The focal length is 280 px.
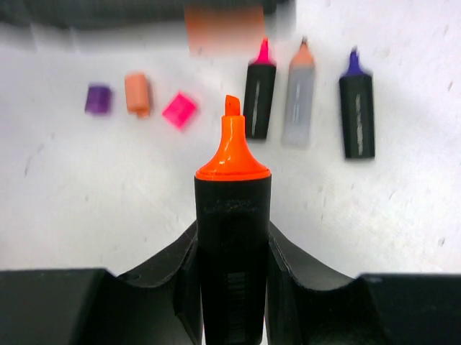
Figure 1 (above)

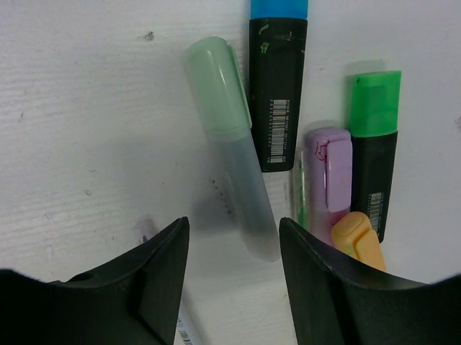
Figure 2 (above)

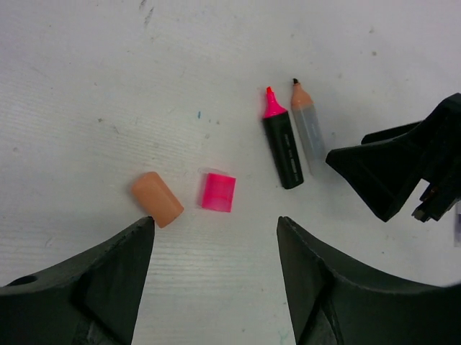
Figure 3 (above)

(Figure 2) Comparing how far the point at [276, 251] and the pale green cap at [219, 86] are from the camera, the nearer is the pale green cap at [219, 86].
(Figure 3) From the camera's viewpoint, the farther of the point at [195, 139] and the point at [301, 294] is the point at [195, 139].
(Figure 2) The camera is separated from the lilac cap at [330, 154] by 6 inches.
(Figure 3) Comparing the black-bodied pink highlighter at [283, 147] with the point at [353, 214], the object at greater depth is the point at [353, 214].
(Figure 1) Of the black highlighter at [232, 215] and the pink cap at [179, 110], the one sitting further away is the pink cap.
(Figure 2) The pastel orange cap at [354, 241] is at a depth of 6 inches.
